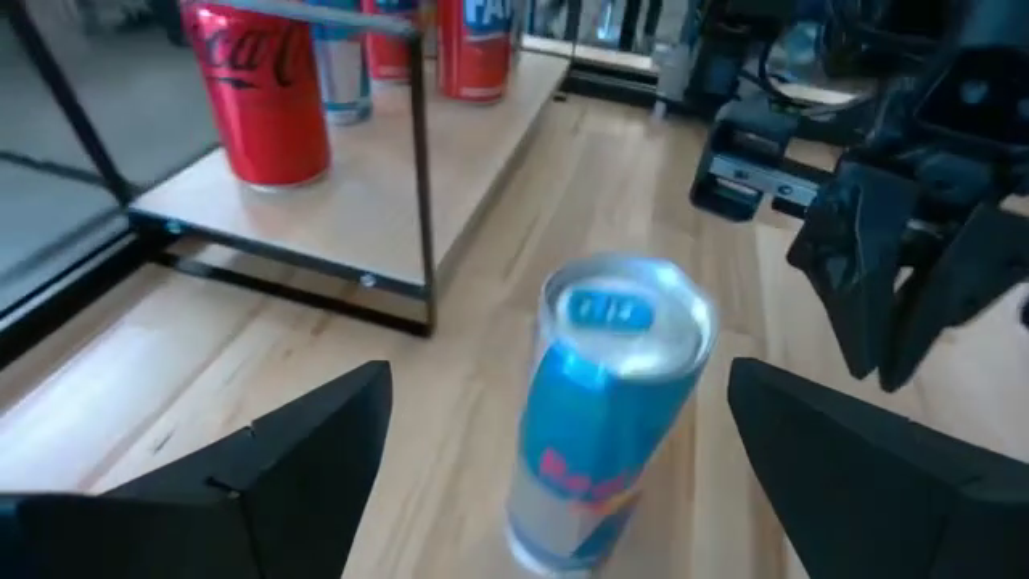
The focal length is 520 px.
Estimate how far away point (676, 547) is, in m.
0.24
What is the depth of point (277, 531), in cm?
6.6
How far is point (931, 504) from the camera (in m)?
0.06
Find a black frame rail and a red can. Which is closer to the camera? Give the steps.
Black frame rail: at (151, 224), depth ≈ 31.7 cm
Red can: at (251, 47), depth ≈ 27.7 cm
Depths: 27.7 < 31.7
Closer to the camera: red can
